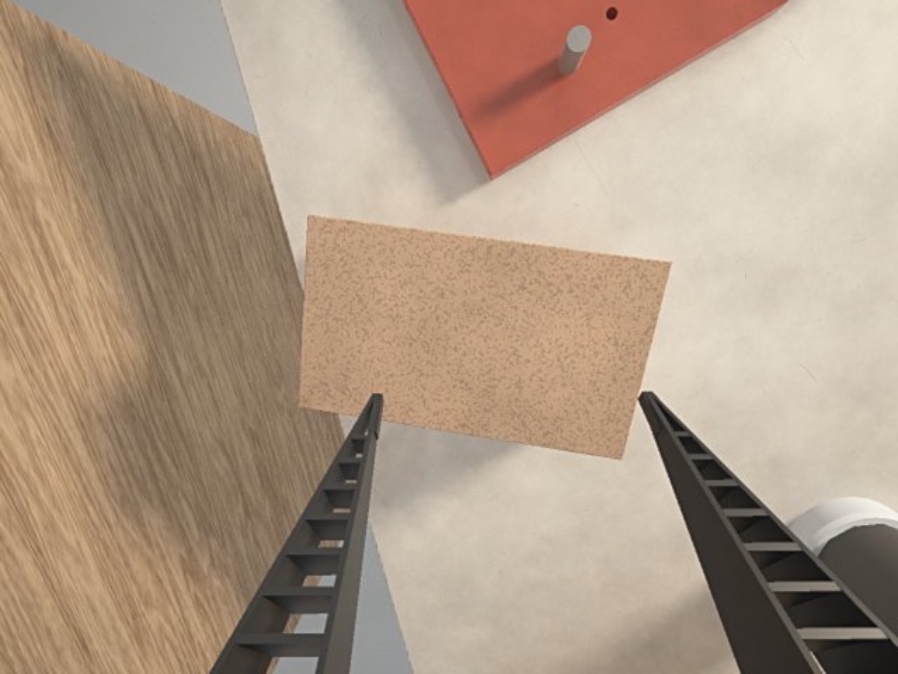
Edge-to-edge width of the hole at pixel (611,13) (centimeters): 0.7
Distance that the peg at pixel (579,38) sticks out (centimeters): 2.7
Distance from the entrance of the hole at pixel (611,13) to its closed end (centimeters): 0.7
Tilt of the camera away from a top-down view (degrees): 13
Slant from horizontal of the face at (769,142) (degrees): 0
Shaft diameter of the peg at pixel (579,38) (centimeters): 1.3
